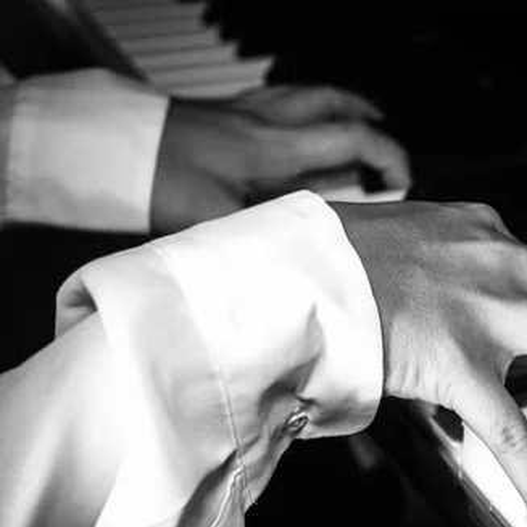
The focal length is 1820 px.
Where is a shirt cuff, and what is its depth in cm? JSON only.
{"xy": [261, 315], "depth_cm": 62.8}
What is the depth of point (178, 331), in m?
0.620
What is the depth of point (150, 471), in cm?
61.3
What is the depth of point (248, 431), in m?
0.639
